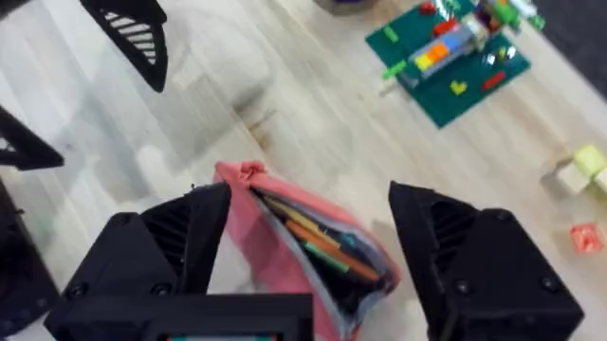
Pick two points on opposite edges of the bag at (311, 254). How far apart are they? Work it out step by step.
True span: about 21.3 cm
Edges: (215, 172), (371, 306)
Span in the image = sqrt((371 - 215)^2 + (306 - 172)^2) = 206 px
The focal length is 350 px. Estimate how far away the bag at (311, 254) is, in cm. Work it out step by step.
Distance = focal length * true span / span in the image = 350 * 21.3 / 206 = 36.2 cm
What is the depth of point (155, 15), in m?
0.261
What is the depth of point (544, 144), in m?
0.439
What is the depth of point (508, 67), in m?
0.461
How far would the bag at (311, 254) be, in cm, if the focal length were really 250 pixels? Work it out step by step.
Distance = focal length * true span / span in the image = 250 * 21.3 / 206 = 25.8 cm
